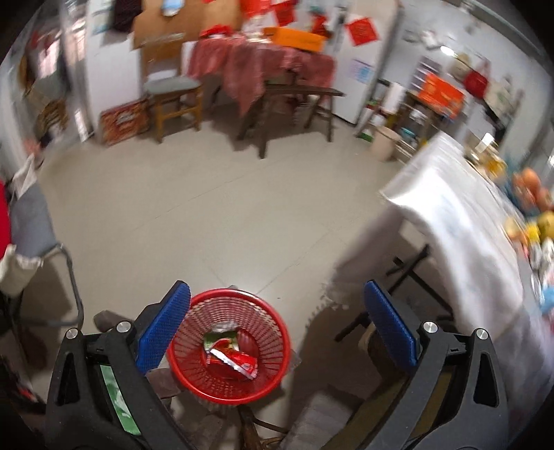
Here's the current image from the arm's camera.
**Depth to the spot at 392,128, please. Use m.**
The spot at 392,128 sits about 1.874 m away.

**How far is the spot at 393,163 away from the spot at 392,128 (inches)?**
Straight line: 15.8 in.

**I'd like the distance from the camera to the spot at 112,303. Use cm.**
Roughly 63.8 cm from the viewpoint.

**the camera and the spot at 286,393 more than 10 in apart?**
yes

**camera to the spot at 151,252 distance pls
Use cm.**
Close to 83.2 cm.

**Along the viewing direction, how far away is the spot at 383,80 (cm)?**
Its depth is about 181.5 cm.

